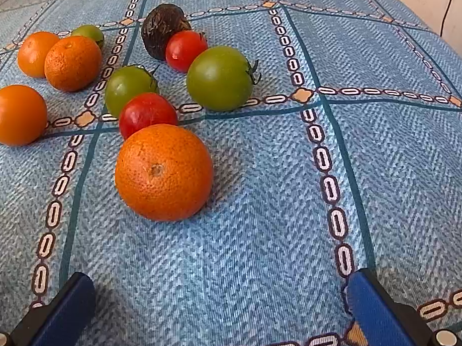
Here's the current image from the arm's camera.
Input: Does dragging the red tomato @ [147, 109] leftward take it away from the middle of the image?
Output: yes
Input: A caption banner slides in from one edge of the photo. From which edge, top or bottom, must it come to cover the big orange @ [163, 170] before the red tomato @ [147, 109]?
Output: bottom
